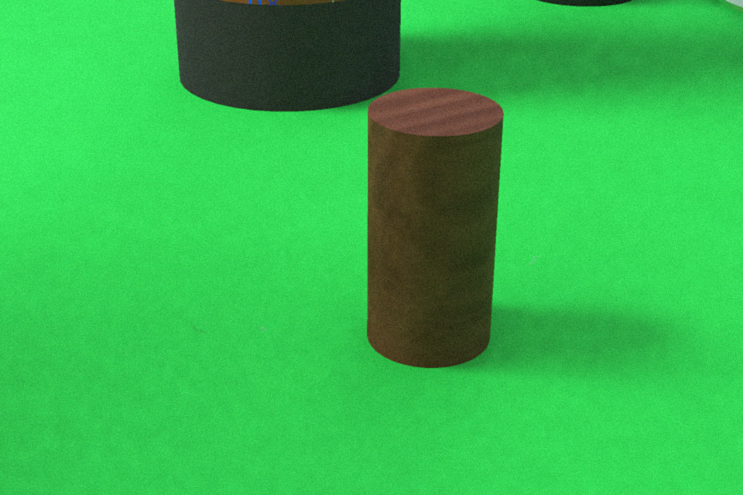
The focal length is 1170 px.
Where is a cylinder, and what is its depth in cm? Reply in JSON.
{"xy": [432, 224], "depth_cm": 26.2}
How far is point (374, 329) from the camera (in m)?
0.284
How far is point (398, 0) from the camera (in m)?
0.444
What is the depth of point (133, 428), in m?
0.257
